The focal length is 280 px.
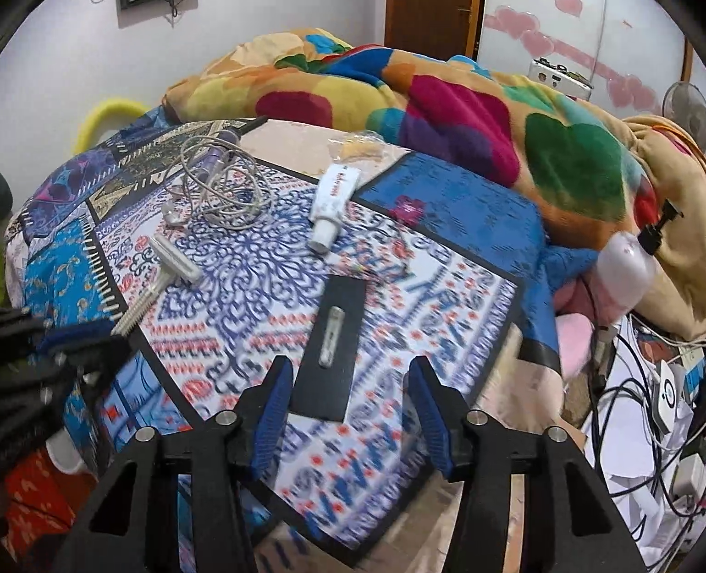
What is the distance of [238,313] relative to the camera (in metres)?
0.141

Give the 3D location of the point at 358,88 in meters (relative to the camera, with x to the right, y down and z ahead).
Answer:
(0.009, -0.276, 0.324)

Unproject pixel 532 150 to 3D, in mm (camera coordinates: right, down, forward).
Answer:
(207, -157, 249)

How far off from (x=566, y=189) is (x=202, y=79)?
2.316 ft

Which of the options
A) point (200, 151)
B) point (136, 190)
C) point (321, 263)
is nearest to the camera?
point (321, 263)

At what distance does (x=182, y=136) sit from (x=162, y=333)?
35.3 centimetres

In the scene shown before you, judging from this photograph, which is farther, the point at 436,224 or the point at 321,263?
the point at 436,224

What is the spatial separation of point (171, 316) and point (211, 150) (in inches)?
6.86

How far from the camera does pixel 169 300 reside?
0.146 metres

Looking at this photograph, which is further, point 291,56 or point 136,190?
point 291,56

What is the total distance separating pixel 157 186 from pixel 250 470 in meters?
0.290

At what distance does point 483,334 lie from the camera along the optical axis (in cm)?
13.5

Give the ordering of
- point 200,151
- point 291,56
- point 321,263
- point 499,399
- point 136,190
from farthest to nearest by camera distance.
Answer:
point 291,56 > point 200,151 > point 136,190 > point 321,263 > point 499,399

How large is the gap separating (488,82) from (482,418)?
40.2cm

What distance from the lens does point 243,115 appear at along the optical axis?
0.368m

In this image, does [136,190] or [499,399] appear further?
[136,190]

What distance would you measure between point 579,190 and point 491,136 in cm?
11.8

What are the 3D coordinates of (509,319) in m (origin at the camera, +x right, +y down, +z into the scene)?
(0.087, 0.018, 0.140)

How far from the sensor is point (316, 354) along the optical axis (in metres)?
0.128

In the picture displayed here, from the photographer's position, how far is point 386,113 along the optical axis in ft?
0.999

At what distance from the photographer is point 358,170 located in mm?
224

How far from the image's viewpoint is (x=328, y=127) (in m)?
0.339

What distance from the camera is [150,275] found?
0.516 ft
